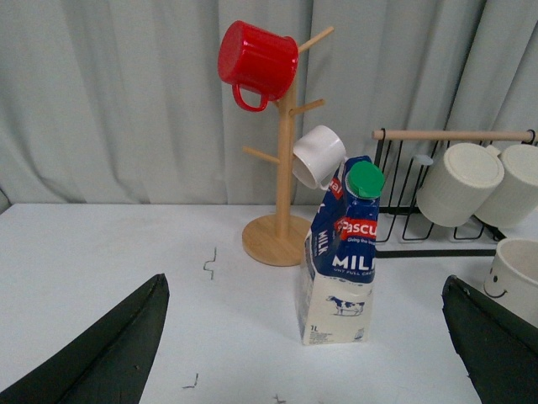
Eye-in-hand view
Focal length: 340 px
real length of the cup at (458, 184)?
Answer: Roughly 5.0 in at its longest.
